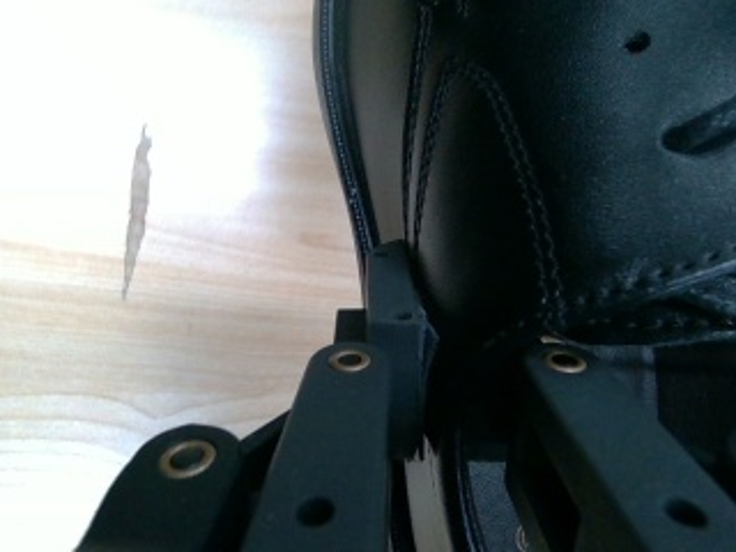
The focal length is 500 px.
please estimate depth for the spot at pixel column 560, row 295
[A] 8 cm
[B] 16 cm
A
What's the camera depth reading for the spot at pixel column 376, row 385?
[A] 7 cm
[B] 13 cm
[C] 24 cm
A
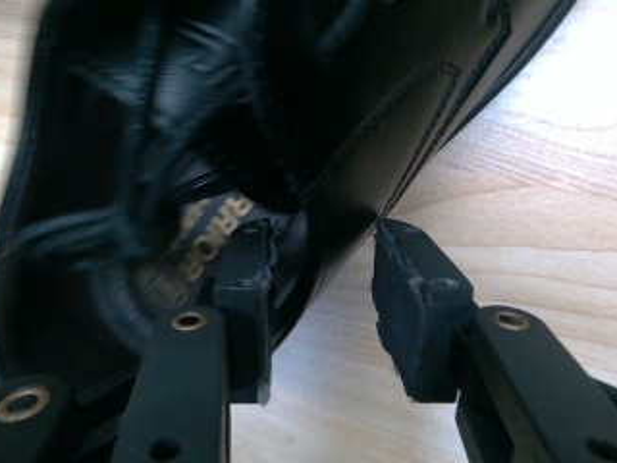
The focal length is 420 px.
please estimate depth for the spot at pixel column 533, row 398
[A] 6 cm
[B] 3 cm
A
What's the camera depth reading for the spot at pixel column 322, row 367?
[A] 65 cm
[B] 123 cm
[C] 18 cm
[D] 34 cm
C
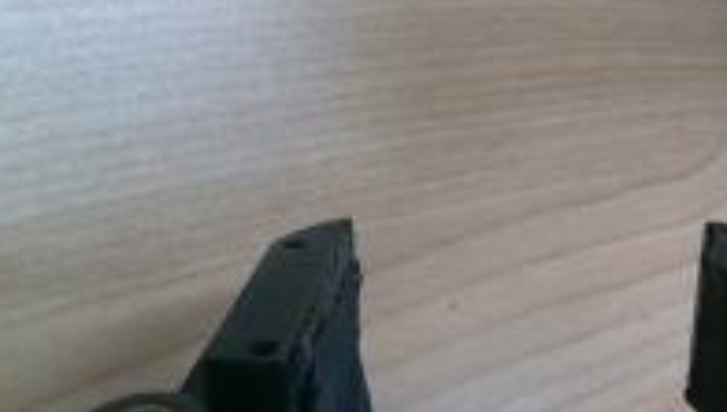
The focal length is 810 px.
please estimate depth for the spot at pixel column 417, row 120
[A] 14 cm
[B] 23 cm
A
What's the camera depth reading for the spot at pixel column 569, row 376?
[A] 24 cm
[B] 15 cm
[C] 10 cm
B
